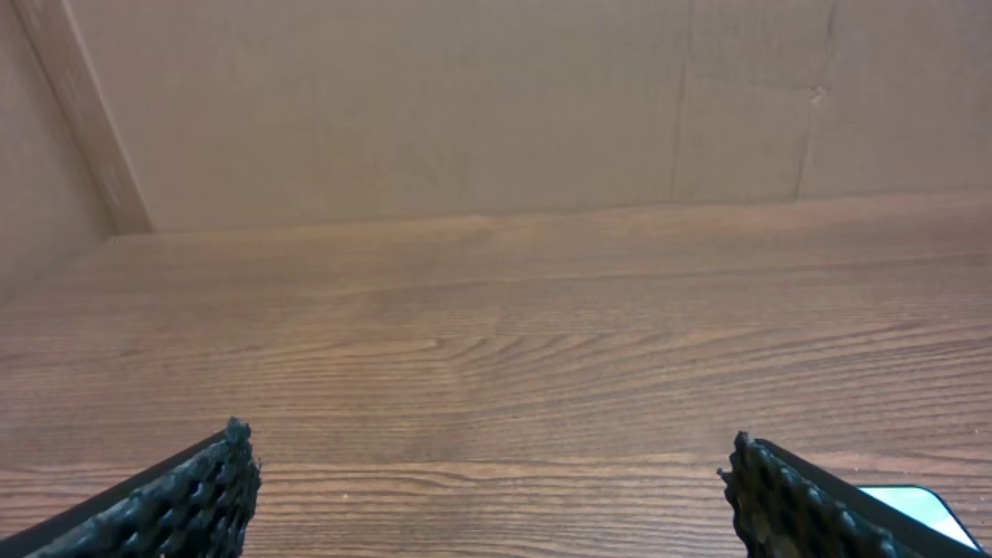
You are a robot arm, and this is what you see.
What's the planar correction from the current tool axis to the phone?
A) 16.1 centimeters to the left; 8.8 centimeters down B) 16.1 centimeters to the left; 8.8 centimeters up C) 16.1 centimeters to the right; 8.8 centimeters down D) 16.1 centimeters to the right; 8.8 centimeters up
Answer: C) 16.1 centimeters to the right; 8.8 centimeters down
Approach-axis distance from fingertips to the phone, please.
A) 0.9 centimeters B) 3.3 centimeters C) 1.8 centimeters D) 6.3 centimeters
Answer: D) 6.3 centimeters
